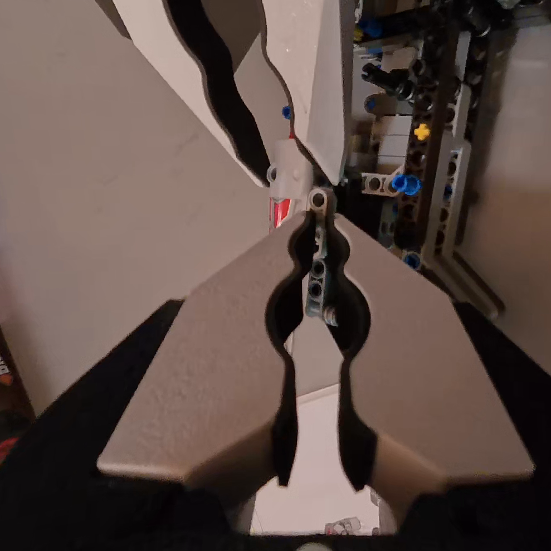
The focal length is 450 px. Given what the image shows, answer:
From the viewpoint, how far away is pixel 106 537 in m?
0.060

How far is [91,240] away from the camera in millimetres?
297

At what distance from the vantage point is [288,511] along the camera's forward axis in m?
0.228

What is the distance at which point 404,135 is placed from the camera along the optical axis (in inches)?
6.27

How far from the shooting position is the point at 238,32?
0.161m

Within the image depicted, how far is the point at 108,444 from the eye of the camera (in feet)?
0.233

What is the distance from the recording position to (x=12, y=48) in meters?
0.330

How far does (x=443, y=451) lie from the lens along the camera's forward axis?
6.5 cm

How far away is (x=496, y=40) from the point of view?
0.168 meters
